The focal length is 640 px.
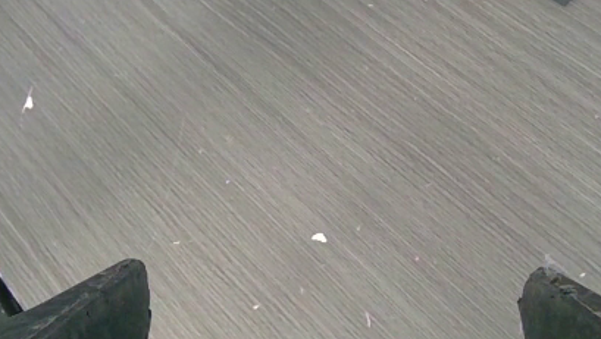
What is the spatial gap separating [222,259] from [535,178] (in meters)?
0.219

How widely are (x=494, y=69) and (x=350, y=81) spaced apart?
4.06 inches

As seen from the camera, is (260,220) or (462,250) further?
(260,220)

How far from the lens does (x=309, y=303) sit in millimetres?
418

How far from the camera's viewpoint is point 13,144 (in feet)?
1.742

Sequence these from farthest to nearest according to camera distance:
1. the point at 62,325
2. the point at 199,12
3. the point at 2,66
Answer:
the point at 2,66 > the point at 199,12 > the point at 62,325

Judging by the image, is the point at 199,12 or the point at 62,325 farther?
the point at 199,12

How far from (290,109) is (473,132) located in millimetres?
135

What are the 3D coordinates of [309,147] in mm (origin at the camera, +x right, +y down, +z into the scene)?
(7, -15, 459)

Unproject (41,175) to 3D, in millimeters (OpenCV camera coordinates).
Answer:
(-201, 5, 513)

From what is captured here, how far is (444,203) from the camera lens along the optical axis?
417 millimetres

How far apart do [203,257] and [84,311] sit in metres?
0.339

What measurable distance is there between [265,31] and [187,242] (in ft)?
0.574

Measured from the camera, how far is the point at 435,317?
0.392 metres

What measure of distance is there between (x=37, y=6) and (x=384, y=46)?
314 mm

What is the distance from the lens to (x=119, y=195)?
0.487 metres

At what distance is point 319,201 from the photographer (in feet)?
1.448

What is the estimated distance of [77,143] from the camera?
1.688 feet

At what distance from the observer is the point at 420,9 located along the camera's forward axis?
18.69 inches

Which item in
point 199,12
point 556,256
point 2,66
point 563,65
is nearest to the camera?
point 556,256

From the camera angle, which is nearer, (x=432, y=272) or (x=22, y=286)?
(x=432, y=272)

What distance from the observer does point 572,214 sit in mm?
391

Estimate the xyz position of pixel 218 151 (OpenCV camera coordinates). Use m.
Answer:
(-0.059, -0.012, 0.477)
